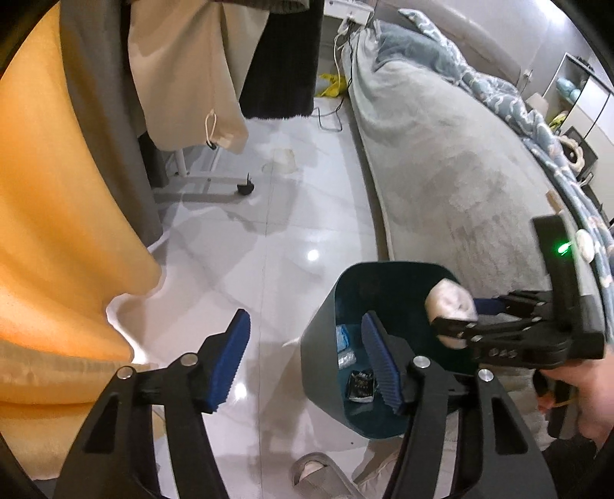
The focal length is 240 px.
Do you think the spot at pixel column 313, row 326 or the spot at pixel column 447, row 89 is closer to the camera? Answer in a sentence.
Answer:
I'd say the spot at pixel column 313, row 326.
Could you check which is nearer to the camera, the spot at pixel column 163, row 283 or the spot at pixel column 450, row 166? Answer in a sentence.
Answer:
The spot at pixel column 450, row 166 sits closer.
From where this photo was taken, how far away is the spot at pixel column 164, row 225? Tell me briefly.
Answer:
Approximately 56.5cm.
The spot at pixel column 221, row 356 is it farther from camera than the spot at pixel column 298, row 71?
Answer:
No
